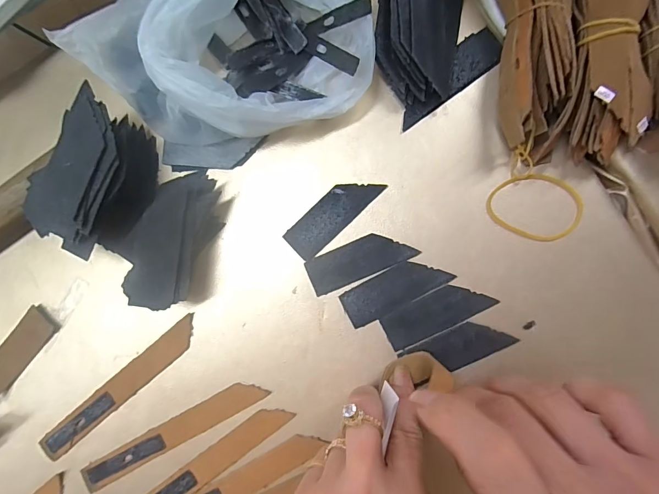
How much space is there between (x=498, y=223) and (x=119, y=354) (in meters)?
0.250

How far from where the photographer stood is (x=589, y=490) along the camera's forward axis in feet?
0.444

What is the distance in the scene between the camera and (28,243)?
255 millimetres

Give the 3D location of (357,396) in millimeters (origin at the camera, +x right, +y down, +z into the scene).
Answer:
(14, 74, 191)

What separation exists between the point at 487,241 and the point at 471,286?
0.028 m

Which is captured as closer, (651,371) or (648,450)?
(648,450)

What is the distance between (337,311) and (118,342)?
0.142 meters

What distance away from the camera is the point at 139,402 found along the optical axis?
245mm

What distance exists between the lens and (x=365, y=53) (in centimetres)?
21.4

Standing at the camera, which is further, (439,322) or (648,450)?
(439,322)

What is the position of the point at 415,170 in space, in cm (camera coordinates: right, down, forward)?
(5.2, -4.6, 23.5)

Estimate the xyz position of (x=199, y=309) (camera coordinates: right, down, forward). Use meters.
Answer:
(-0.082, 0.039, 0.244)

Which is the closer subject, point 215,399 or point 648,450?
point 648,450

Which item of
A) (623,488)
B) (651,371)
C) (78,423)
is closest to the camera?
(623,488)

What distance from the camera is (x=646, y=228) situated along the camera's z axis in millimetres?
223

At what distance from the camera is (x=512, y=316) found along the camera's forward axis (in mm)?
226

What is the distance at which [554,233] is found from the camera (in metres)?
0.224

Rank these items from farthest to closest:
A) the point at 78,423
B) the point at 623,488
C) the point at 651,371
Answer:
the point at 78,423
the point at 651,371
the point at 623,488

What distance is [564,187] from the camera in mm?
225

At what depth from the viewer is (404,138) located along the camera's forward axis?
236mm

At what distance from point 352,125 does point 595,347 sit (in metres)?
0.191

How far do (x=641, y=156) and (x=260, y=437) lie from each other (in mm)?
275

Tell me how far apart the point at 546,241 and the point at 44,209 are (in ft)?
0.950
